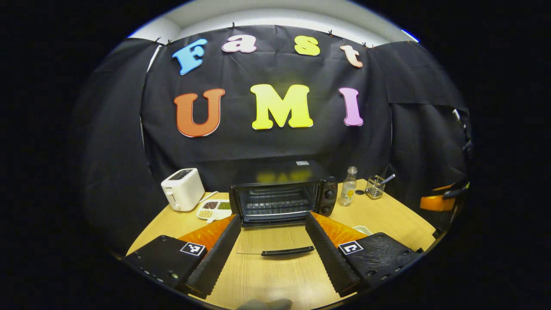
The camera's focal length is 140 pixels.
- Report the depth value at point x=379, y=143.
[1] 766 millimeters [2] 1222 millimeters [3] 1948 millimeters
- 1
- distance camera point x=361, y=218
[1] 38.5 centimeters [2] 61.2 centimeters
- 1
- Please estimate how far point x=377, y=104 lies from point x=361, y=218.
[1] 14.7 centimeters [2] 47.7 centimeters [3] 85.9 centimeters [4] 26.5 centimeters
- 3
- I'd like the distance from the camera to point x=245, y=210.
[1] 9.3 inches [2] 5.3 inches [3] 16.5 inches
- 3
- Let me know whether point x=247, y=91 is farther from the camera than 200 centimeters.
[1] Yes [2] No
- 2
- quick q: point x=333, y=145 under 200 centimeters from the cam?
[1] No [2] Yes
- 2
